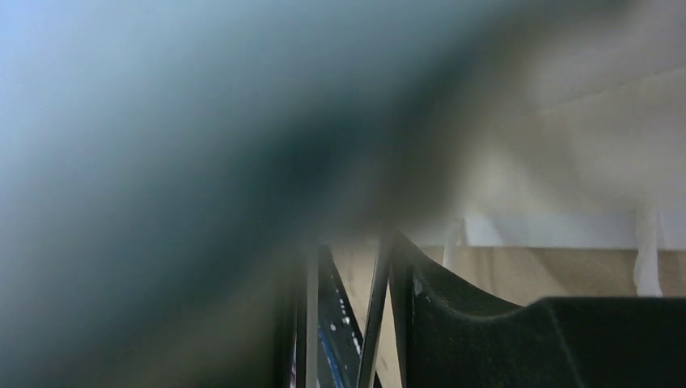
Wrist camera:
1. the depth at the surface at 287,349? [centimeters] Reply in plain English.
From where the picture was taken, the surface at 287,349 is about 10.2 cm away.
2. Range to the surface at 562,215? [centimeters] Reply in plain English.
Relative to the camera, the surface at 562,215 sits at a depth of 13.2 cm.
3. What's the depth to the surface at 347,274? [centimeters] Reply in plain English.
Measured from the camera, the surface at 347,274 is 30.2 cm away.
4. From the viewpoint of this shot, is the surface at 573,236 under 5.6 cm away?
Nope.
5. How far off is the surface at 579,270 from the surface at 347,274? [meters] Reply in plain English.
A straight line from the surface at 347,274 to the surface at 579,270 would be 0.198 m long.
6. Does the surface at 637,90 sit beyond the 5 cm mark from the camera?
Yep.
